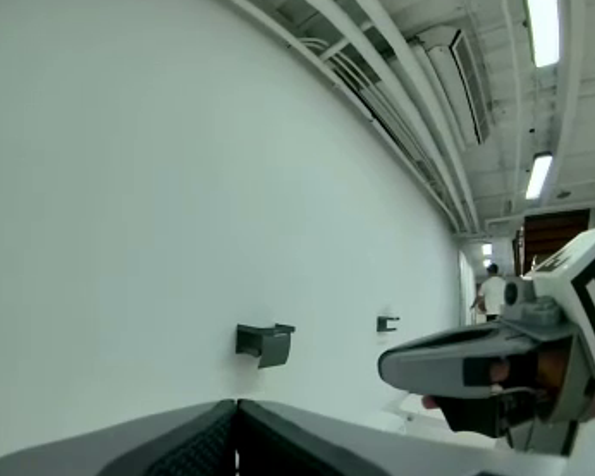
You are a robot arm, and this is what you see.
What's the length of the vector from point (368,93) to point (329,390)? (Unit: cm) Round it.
186 cm
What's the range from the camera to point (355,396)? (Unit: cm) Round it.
130 cm
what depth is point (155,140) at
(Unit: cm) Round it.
66 cm
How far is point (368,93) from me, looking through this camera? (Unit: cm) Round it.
176 cm
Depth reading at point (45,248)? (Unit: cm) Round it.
40 cm
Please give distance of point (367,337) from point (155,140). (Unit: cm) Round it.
142 cm
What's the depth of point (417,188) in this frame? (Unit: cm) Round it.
277 cm
